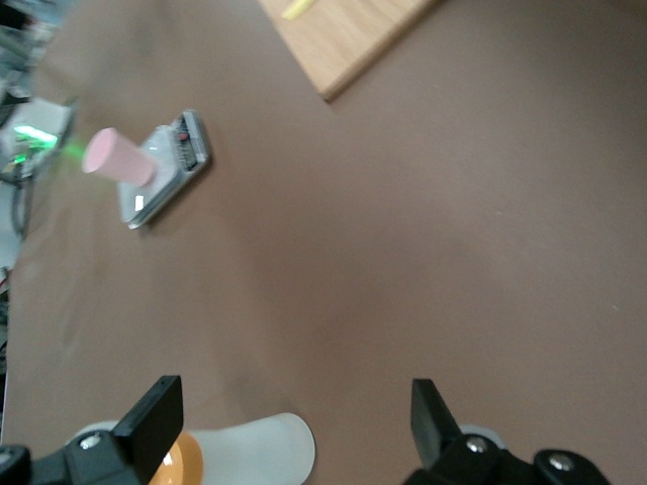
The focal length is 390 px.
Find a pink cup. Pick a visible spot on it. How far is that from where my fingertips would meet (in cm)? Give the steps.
Where the fingertips would meet: pixel (300, 386), depth ≈ 16.4 cm
Pink cup: pixel (113, 157), depth ≈ 59.7 cm
Forward = object depth - fingertip depth = 59.7 - 16.4 = 43.3 cm
Right of the fingertips ≈ -31.6 cm
Down from the fingertips ≈ -19.4 cm
Distance = √(forward² + right² + down²) = √(43.3² + (-31.6)² + (-19.4)²) = 57.0 cm
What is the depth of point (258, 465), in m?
0.340
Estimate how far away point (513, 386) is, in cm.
31.0
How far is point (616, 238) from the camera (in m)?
0.302
